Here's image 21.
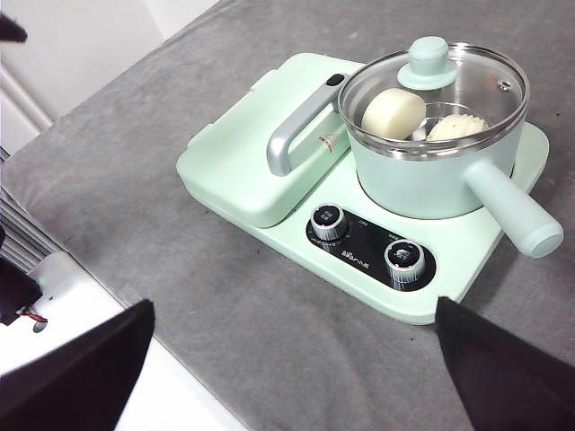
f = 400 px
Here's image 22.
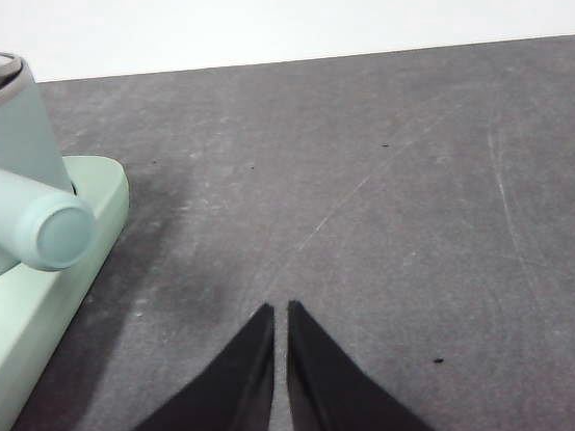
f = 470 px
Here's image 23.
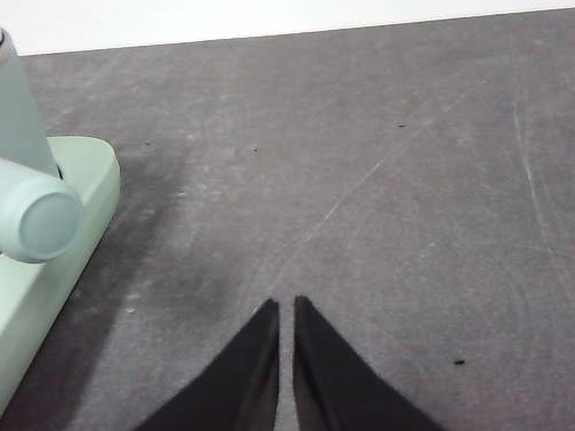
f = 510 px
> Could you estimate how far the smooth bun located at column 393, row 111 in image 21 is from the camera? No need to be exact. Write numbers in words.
three hundred ninety-four millimetres
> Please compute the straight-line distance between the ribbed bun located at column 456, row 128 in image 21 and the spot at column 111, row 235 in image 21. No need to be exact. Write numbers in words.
four hundred fifty-five millimetres
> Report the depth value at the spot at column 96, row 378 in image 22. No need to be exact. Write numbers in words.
two hundred fifty-four millimetres
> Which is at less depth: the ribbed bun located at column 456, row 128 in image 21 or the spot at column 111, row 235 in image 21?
the ribbed bun located at column 456, row 128 in image 21
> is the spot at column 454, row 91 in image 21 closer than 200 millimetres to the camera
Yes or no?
no
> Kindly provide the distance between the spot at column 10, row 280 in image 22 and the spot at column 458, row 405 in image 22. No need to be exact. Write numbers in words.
two hundred thirty-one millimetres
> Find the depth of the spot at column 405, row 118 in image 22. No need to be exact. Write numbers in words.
four hundred ninety millimetres
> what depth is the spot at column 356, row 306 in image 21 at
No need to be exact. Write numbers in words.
four hundred six millimetres
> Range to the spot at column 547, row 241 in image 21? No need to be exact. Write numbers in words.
two hundred seventy-eight millimetres
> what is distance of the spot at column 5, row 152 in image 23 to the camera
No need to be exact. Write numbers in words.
two hundred forty-seven millimetres
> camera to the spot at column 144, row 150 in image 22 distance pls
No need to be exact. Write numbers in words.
four hundred eighty-two millimetres
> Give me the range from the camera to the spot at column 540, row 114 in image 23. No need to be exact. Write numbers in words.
four hundred thirty-two millimetres
